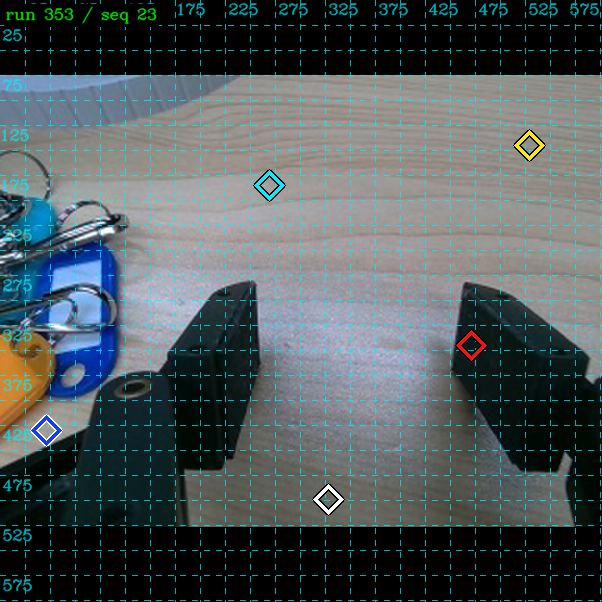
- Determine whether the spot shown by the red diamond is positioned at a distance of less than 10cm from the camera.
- yes
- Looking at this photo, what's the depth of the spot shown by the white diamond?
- 9.2cm
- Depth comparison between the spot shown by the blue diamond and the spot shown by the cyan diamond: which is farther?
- the spot shown by the cyan diamond
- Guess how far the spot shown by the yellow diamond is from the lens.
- 14.3cm
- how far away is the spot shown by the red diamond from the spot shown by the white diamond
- 4.7cm
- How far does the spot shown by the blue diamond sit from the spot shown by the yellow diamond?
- 17.3cm
